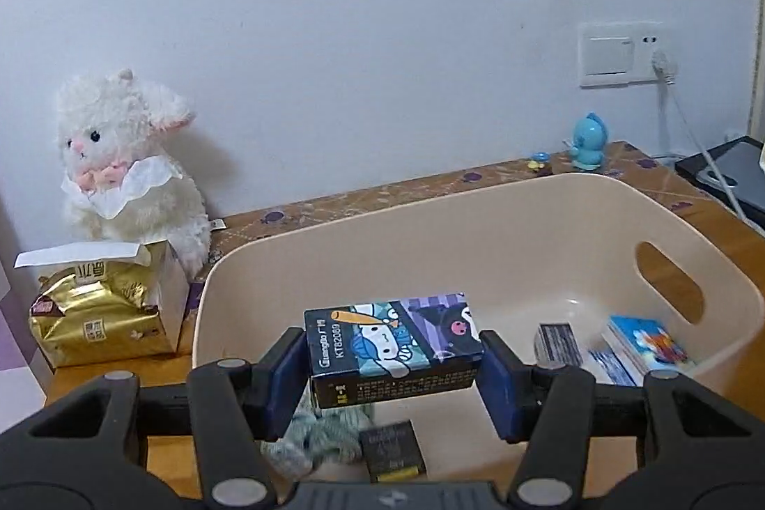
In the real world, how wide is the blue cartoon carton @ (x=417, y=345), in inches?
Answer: 1.1
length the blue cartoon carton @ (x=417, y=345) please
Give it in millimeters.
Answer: 46
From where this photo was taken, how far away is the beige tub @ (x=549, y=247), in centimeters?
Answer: 39.7
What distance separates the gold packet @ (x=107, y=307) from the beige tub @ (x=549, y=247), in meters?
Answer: 0.374
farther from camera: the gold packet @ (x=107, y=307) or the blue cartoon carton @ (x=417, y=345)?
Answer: gold packet
